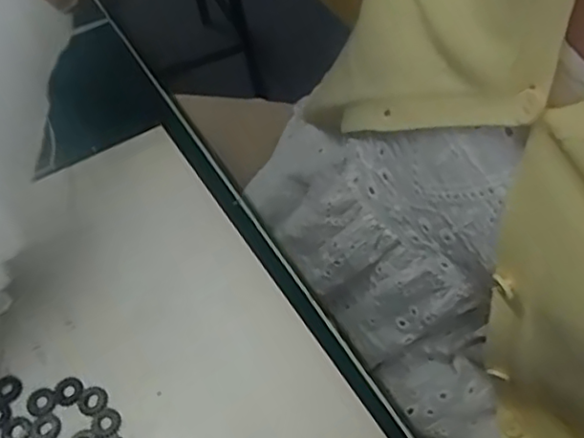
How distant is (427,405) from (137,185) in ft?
0.708

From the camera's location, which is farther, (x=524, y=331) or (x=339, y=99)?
(x=339, y=99)

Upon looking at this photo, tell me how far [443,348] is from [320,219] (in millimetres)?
106

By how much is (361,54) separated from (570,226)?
0.425 ft

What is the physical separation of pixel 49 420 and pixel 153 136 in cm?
14.3

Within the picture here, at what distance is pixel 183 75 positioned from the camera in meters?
1.171

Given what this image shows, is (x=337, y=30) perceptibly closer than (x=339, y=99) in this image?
No

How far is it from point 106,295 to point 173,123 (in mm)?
100

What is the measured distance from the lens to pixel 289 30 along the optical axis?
159.9 centimetres

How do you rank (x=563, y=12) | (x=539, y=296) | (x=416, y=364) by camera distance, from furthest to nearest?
(x=416, y=364), (x=539, y=296), (x=563, y=12)

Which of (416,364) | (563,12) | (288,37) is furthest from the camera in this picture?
(288,37)

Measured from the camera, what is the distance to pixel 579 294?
0.821 feet

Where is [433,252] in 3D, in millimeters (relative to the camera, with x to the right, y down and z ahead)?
(71, 17, 328)

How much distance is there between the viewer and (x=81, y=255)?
28.4 centimetres

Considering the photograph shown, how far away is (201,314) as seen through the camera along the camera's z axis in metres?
0.264

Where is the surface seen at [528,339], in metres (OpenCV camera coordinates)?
(0.104, 0.053, 0.285)

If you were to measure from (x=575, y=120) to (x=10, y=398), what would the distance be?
22.9 centimetres

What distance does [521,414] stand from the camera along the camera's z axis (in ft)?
1.194

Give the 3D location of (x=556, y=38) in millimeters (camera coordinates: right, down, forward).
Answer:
(90, -61, 220)

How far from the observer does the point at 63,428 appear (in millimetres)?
240

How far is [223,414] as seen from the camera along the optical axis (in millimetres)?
242

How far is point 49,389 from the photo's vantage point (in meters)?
0.248
